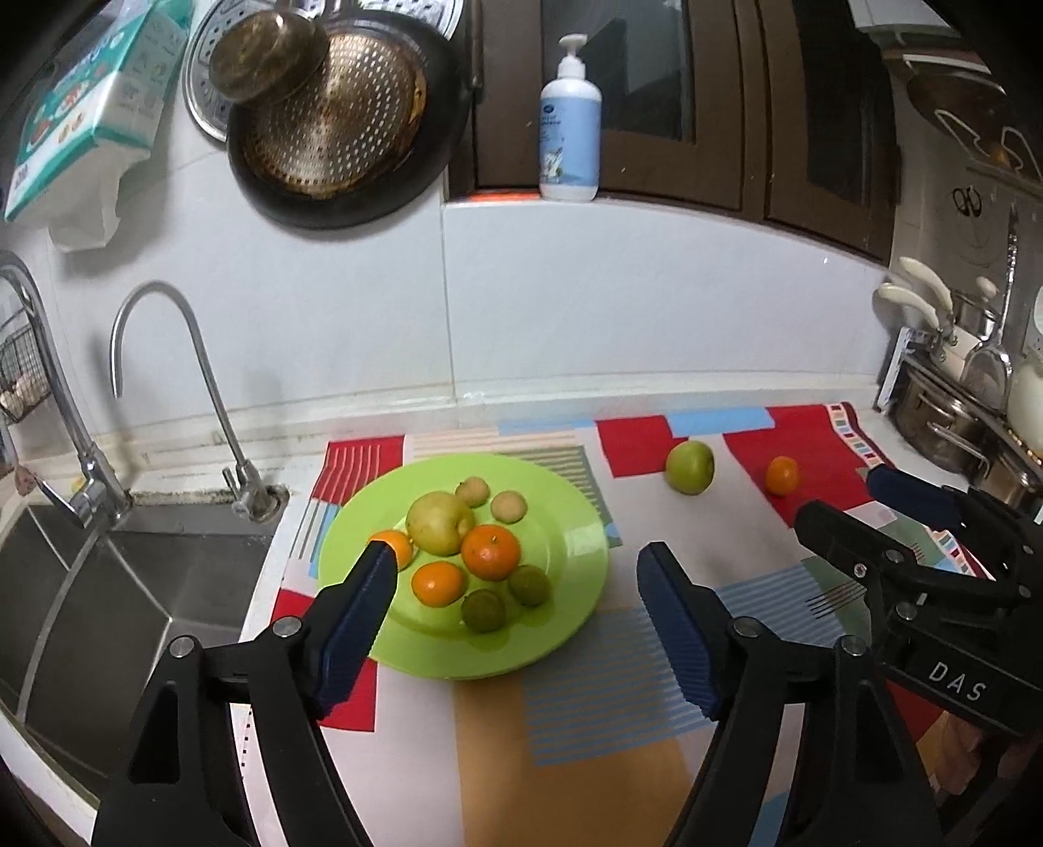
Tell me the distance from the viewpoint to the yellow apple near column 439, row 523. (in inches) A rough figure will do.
Looks like 11 inches.
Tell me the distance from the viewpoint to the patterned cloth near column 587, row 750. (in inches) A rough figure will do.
Looks like 7 inches.
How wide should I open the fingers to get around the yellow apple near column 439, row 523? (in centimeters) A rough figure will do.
I'd estimate 4 centimeters.
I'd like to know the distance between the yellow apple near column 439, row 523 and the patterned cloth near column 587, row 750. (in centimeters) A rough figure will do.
About 18 centimeters, straight-line.
